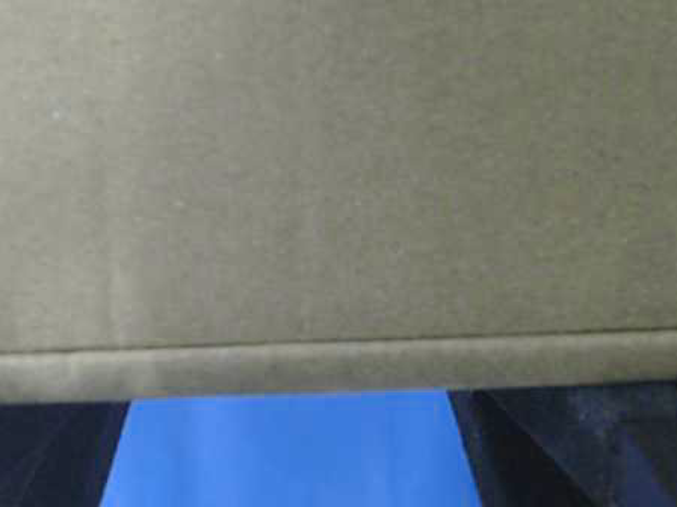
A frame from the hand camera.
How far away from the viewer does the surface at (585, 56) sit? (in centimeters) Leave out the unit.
8.1
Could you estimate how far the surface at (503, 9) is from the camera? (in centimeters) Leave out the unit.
7.8
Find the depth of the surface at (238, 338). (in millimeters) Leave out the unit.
89
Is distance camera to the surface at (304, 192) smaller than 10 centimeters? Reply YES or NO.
YES
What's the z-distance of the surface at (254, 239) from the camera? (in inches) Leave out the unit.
3.3
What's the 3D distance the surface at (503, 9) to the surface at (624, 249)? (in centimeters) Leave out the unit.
2.5
